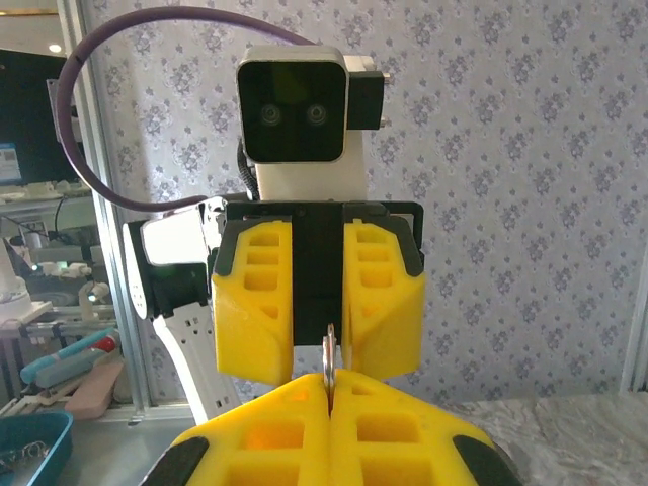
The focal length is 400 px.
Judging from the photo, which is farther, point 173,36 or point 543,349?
point 543,349

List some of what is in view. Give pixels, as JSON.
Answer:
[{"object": "keyring", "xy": [329, 356]}]

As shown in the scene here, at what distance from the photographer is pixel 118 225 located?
69.1 cm

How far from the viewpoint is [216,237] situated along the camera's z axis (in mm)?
323

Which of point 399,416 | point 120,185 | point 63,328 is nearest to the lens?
point 399,416

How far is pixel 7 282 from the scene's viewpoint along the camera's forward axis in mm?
1126

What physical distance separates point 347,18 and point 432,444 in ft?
2.327

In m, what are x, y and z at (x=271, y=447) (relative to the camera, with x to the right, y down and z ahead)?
(-0.010, 0.038, 0.073)

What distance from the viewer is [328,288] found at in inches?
7.22

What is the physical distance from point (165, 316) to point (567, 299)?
0.751 metres

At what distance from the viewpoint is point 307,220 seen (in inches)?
6.88

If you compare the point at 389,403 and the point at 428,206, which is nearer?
the point at 389,403

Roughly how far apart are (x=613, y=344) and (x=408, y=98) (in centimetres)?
66.8

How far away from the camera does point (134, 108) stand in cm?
67.0

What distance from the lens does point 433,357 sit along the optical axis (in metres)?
0.811

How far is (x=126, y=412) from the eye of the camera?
2.539ft

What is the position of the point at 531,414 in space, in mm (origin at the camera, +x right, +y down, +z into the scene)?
(383, 319, 730)

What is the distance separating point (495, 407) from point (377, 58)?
0.677 metres
